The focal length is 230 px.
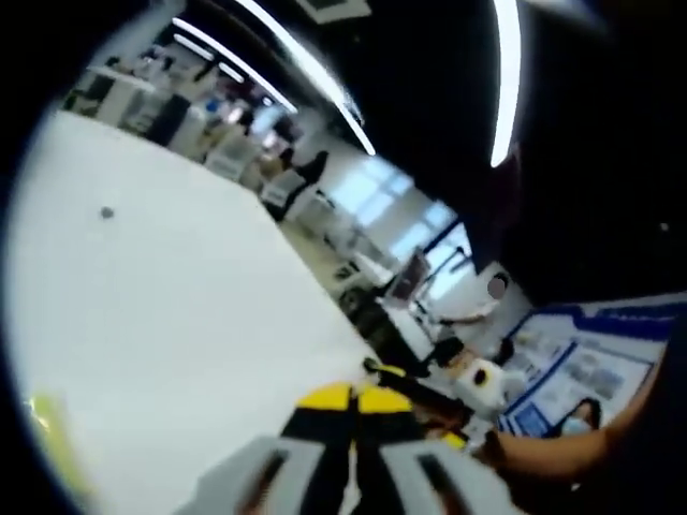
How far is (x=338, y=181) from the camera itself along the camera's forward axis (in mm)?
4829

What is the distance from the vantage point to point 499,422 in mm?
1492

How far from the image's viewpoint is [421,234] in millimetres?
4280

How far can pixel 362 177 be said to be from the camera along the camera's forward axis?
4.699 m

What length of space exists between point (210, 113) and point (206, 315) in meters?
3.584

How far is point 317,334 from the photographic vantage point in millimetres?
535

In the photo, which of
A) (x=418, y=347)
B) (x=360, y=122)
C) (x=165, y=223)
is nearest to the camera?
(x=165, y=223)

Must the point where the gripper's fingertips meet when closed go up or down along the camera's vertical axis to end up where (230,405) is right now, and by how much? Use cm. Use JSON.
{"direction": "down", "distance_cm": 11.1}

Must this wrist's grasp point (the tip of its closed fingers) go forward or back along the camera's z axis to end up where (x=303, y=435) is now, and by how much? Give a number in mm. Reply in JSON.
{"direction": "back", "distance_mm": 63}

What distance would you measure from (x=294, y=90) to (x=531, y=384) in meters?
6.990

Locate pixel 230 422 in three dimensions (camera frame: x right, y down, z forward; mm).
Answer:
(-152, 176, 204)

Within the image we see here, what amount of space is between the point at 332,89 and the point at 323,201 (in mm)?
2226

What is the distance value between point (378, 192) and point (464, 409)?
481.3 cm

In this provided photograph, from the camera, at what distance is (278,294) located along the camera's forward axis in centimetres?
53.5

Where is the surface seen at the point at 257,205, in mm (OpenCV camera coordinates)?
(-442, -336, 919)

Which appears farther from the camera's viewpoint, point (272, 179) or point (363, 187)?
point (363, 187)

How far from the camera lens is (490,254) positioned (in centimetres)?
93.7

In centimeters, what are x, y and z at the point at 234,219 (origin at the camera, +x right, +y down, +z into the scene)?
(-39.1, -19.5, 64.3)

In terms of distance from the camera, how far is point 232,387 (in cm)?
24.8

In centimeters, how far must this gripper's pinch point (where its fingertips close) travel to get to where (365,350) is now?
57.2

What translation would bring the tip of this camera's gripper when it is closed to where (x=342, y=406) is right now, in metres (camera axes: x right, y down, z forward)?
(-0.002, 0.003, -0.040)

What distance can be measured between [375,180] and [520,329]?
4223mm

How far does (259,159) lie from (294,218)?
1.665 metres

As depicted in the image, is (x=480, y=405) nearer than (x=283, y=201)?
Yes

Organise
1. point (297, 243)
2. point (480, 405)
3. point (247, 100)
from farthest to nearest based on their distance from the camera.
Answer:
point (297, 243), point (247, 100), point (480, 405)

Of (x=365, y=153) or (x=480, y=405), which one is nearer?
(x=480, y=405)

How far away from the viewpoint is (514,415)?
4.567 ft
